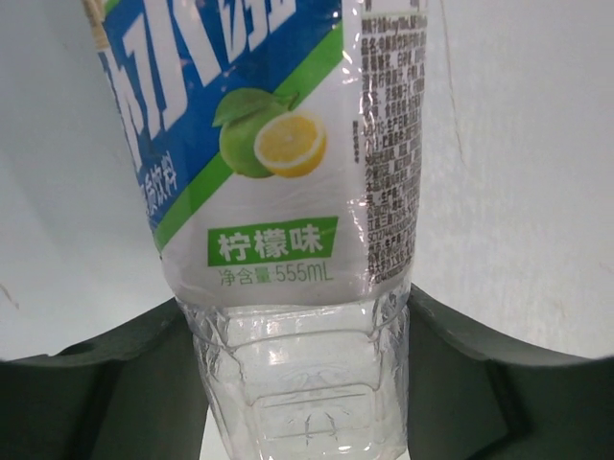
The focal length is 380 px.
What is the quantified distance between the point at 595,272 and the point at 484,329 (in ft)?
0.450

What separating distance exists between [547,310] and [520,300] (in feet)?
0.061

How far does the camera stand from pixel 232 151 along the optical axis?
2.82 inches

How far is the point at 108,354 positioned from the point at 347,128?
0.212ft

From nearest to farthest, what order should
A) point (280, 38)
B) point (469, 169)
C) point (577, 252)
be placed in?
1. point (280, 38)
2. point (469, 169)
3. point (577, 252)

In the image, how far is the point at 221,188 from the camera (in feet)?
0.246

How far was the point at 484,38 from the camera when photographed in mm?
129

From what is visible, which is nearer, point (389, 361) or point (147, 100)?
point (147, 100)

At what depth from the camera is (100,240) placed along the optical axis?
158 mm

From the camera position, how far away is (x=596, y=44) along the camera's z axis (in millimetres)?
132

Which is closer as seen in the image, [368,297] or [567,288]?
[368,297]

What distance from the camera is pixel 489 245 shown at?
0.173m

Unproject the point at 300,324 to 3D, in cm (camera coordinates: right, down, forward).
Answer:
(-0.2, 2.2, 9.0)

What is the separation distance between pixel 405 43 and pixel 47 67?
12.1cm

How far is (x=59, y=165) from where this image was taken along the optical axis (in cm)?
14.1

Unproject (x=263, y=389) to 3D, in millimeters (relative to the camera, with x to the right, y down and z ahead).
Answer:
(-12, 41, 97)

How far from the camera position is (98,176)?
0.474ft

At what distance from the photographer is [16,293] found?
168mm

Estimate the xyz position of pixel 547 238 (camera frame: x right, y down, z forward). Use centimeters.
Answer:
(11.0, 0.2, 17.2)

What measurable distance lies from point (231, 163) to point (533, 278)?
17.2 cm

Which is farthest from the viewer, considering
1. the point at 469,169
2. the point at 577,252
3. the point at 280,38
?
the point at 577,252

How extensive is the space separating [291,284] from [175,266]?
0.027m

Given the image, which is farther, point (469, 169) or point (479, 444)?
point (469, 169)
